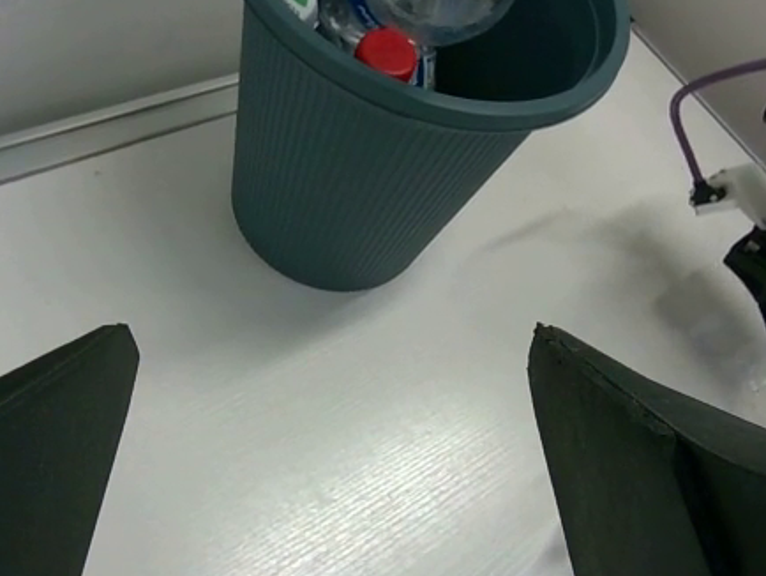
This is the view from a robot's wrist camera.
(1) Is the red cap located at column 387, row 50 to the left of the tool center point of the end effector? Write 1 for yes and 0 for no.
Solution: 0
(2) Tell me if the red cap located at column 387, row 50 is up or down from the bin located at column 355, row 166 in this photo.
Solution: up
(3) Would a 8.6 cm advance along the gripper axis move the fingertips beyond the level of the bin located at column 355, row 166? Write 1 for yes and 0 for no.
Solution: 0
